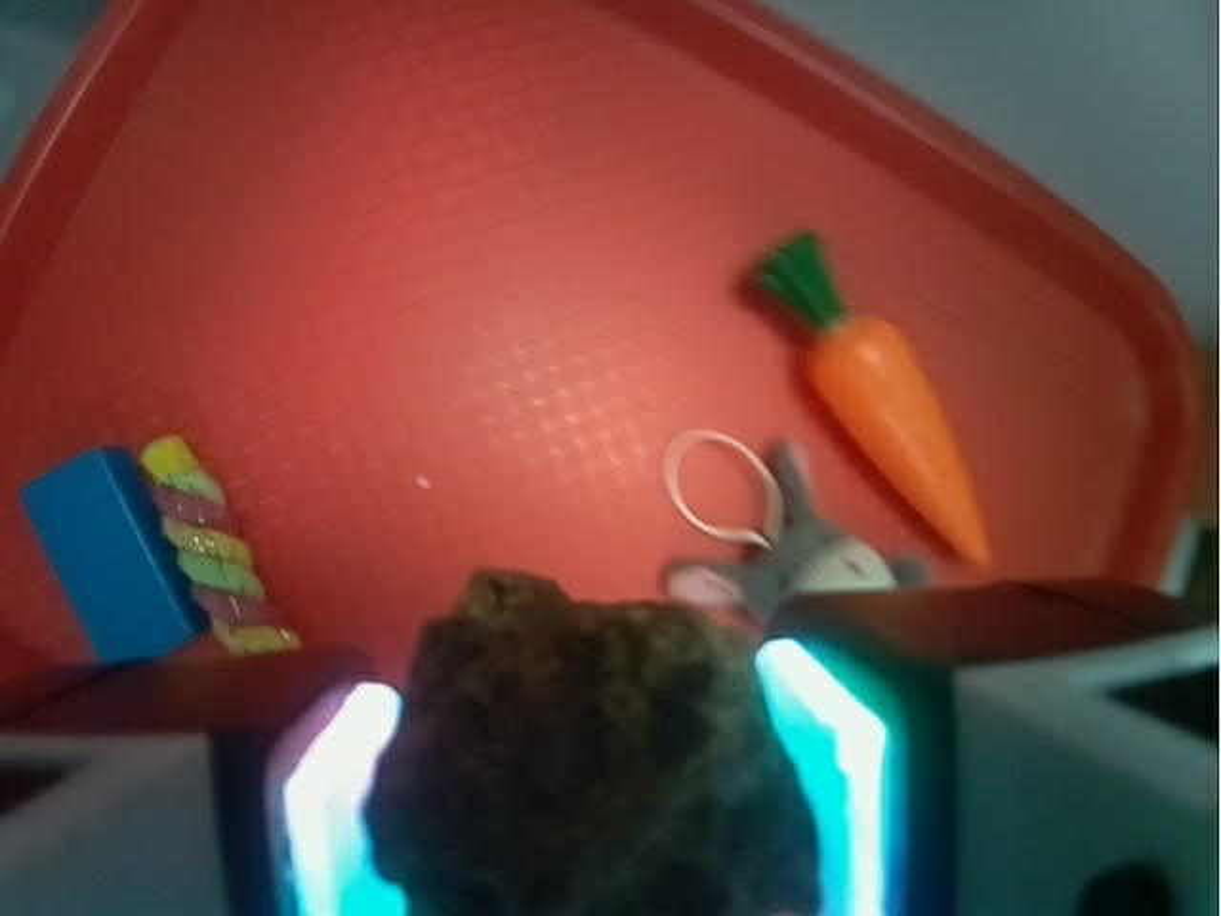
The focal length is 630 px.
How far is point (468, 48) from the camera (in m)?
0.192
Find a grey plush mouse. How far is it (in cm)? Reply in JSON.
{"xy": [811, 563], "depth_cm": 17.9}
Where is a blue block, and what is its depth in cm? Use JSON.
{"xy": [107, 556], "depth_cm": 16.5}
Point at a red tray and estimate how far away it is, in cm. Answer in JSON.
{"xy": [477, 250], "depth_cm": 19.2}
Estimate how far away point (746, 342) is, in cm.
20.3
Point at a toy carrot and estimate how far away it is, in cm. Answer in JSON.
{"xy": [889, 413], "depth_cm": 19.0}
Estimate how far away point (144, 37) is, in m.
0.171
